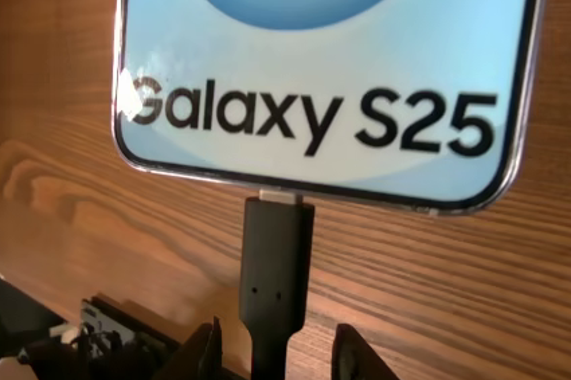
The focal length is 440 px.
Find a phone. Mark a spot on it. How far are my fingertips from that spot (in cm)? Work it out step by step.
Where the fingertips would meet: pixel (275, 344), depth ≈ 9.5 cm
Phone: pixel (324, 63), depth ≈ 6.8 cm
Forward = object depth - fingertip depth = 6.8 - 9.5 = -2.7 cm
Right of the fingertips ≈ 0.8 cm
Down from the fingertips ≈ -5.4 cm
Total distance = √(forward² + right² + down²) = √((-2.7)² + 0.8² + (-5.4)²) = 6.1 cm
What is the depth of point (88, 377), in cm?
39.2
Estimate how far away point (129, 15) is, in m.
0.082
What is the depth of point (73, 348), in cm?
40.9
